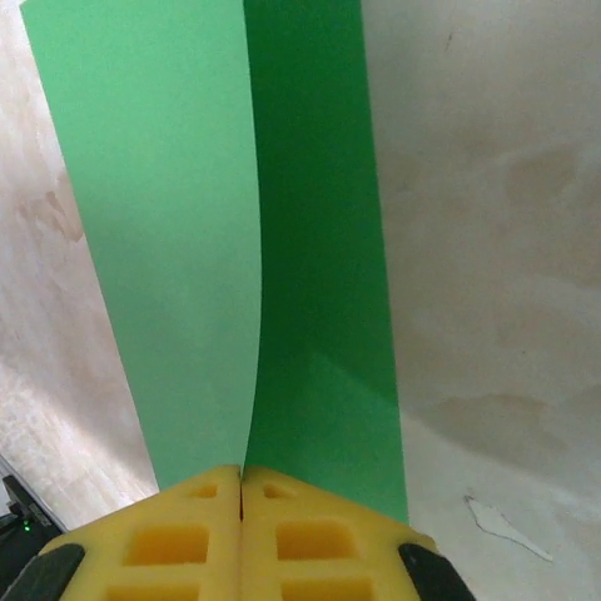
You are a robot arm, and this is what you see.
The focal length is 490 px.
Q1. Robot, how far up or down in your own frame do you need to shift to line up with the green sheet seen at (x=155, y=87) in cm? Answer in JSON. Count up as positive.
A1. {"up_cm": 6.9}

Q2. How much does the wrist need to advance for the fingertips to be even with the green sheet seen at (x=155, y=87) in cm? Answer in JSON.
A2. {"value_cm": 5.8}

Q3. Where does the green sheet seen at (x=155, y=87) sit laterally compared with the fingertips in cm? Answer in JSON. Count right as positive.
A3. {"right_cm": -1.9}

